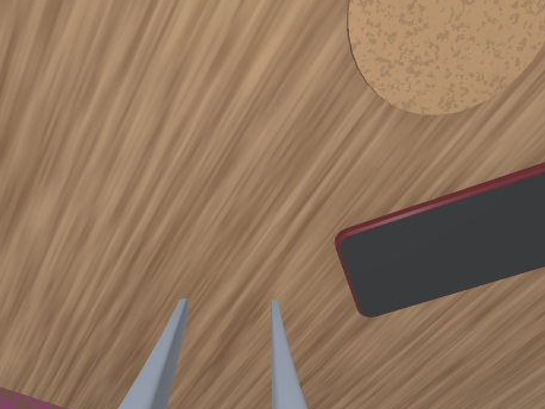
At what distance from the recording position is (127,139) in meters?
0.197

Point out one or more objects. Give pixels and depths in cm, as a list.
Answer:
- phone (460, 239): 22.6 cm
- coaster (449, 31): 17.5 cm

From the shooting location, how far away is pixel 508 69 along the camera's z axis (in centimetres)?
18.4

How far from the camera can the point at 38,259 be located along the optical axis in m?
0.230

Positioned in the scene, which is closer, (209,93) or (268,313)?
(209,93)

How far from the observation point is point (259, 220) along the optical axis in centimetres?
22.4

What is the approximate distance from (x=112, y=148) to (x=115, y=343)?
15.2 centimetres

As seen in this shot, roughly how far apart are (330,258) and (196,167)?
0.346 feet

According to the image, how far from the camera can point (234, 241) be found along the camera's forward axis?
23.0cm

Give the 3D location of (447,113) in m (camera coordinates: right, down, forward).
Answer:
(0.094, -0.049, 0.193)

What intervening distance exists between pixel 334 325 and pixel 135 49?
0.220m

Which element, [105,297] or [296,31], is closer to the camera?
[296,31]

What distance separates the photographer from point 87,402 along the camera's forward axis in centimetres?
29.5

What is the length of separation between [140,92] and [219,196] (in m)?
0.072

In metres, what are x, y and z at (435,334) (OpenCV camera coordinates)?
(0.122, 0.098, 0.274)

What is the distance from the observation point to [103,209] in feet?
0.708

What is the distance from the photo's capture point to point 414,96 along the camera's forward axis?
0.189 metres
